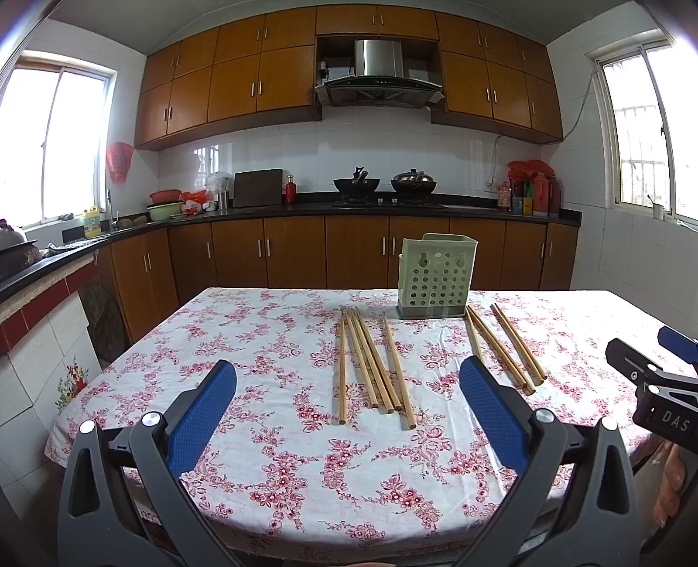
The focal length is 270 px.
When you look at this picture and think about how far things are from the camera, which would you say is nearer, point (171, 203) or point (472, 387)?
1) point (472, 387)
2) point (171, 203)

1

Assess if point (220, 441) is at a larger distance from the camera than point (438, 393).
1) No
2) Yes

1

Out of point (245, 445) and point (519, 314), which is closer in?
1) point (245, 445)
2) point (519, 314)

1

